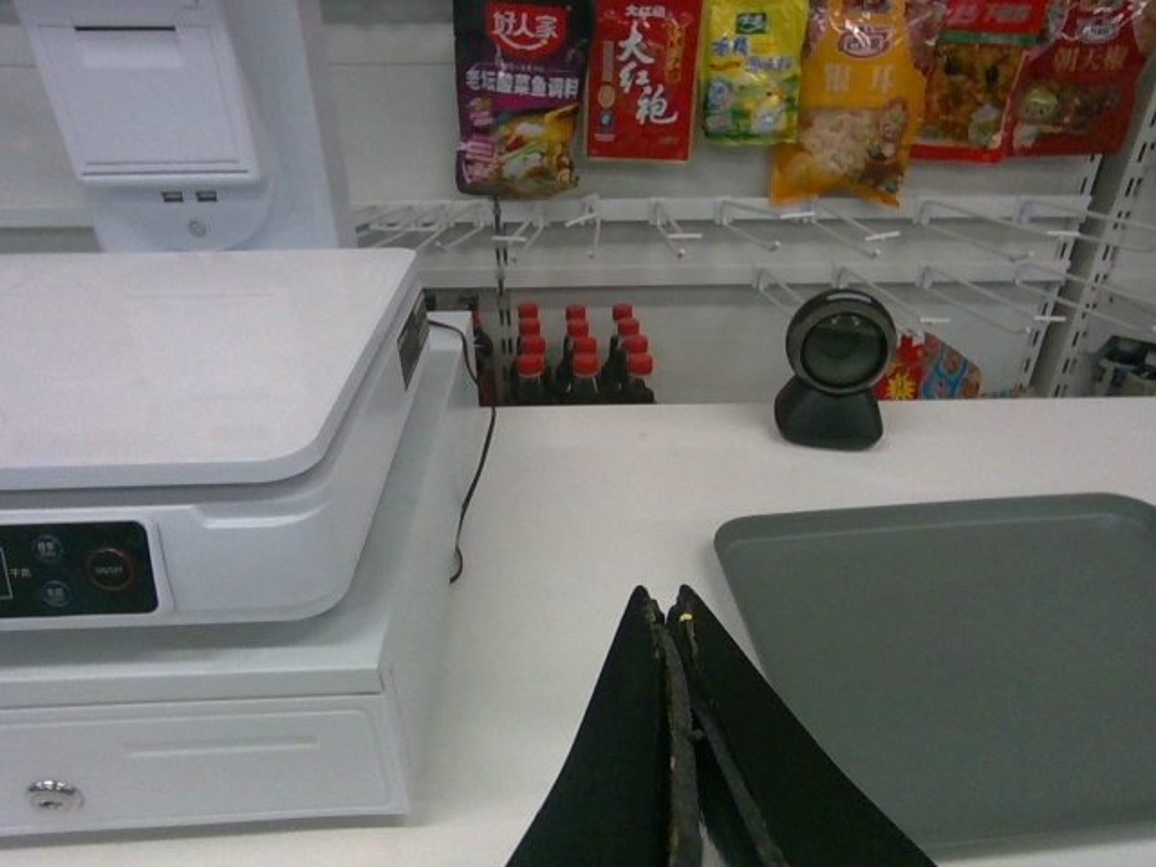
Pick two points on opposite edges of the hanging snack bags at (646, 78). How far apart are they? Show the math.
Real span ≈ 13.7 cm
Edge pixels: (587, 75), (694, 82)
Apparent span = sqrt((694 - 587)^2 + (82 - 75)^2) = 107 px
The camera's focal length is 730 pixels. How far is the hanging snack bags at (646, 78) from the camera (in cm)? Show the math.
Depth = focal length * real span / apparent span = 730 * 13.7 / 107 = 93.5 cm
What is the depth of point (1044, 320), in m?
1.159
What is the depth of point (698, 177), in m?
1.025
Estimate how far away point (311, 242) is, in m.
0.564
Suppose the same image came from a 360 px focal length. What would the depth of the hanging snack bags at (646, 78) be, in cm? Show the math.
Depth = focal length * real span / apparent span = 360 * 13.7 / 107 = 46.1 cm
